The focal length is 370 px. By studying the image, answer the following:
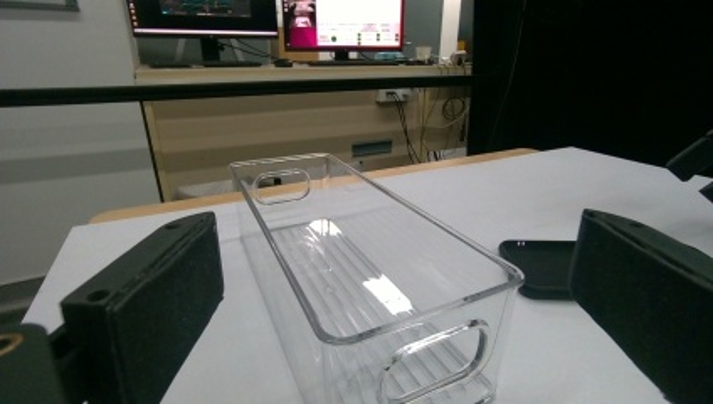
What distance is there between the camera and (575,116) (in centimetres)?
145.0

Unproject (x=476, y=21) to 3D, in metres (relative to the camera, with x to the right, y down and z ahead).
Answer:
(0.479, -0.716, 1.440)

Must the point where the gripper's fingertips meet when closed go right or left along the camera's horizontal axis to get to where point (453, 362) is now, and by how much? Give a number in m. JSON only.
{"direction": "right", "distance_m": 0.044}

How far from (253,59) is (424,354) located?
78.42 inches

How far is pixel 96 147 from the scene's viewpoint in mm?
1222

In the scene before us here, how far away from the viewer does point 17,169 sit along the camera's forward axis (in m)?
1.15

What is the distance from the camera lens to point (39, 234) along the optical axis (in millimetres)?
1235

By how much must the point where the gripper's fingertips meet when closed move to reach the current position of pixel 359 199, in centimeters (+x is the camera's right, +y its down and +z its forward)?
(-0.8, -0.8, 19.1)

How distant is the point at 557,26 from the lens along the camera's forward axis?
4.792 ft

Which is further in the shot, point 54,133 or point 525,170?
point 54,133

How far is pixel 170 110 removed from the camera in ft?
4.34

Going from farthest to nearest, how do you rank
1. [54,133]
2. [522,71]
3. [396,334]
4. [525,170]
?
1. [522,71]
2. [54,133]
3. [525,170]
4. [396,334]

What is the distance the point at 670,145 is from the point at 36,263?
2.15 m

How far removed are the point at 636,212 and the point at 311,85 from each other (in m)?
0.97

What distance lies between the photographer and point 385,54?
196.5 cm

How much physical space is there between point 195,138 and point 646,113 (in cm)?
159.0

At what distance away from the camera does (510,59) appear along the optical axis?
57.95 inches

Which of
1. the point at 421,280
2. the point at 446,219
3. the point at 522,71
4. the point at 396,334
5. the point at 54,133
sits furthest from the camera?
the point at 522,71

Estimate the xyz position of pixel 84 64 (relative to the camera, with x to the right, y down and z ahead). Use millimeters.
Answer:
(-853, -427, 1133)

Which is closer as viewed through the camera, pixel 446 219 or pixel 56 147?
pixel 446 219

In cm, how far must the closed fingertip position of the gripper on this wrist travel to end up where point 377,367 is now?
5.9

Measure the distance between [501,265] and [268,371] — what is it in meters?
0.14

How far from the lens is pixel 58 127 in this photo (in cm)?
116.1

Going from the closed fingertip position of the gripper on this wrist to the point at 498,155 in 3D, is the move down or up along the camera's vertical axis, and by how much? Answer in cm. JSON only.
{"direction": "up", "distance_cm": 9.8}

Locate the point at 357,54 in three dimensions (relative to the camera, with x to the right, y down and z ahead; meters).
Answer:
(0.005, -0.785, 1.951)

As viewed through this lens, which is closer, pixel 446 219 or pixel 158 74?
pixel 446 219

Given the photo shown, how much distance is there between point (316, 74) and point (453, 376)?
1.46m
